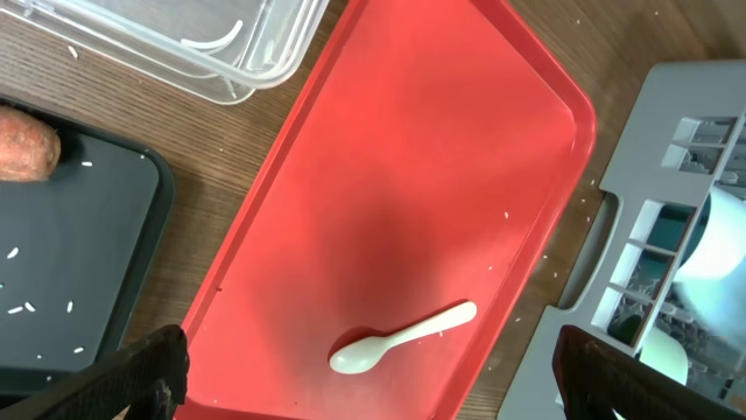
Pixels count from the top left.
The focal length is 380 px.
Is the red tray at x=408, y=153 still farther away than 10 cm along the line the tool tip is pointing? (Y/N)
=> Y
gripper has to go right for the red tray? (Y/N)
=> Y
Could you estimate how far the white spoon is from the fingertips of the gripper?
=> 27.6 cm
